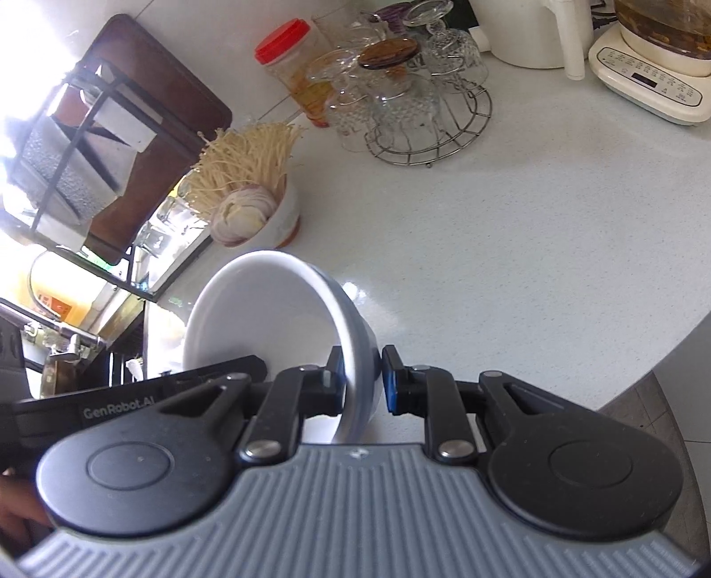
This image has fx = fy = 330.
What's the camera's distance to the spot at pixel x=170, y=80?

Depth: 36.5 centimetres.

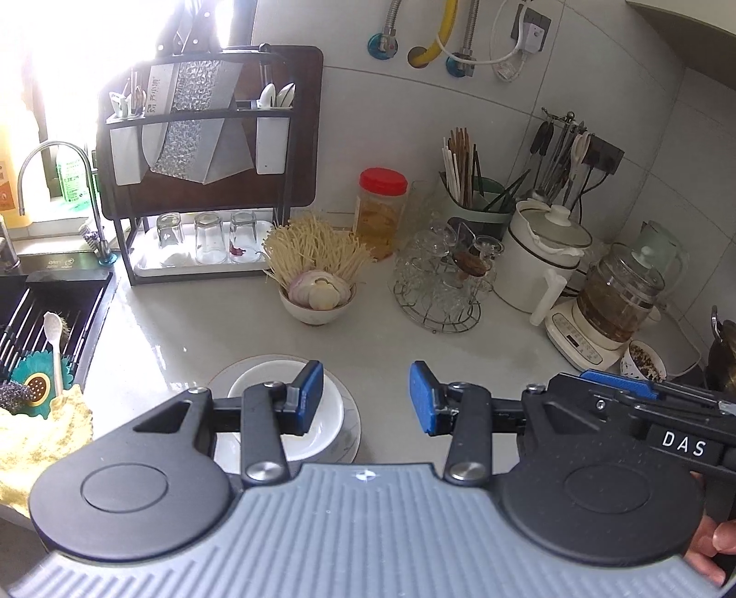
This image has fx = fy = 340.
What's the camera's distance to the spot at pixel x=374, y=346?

Depth: 52.5 centimetres.

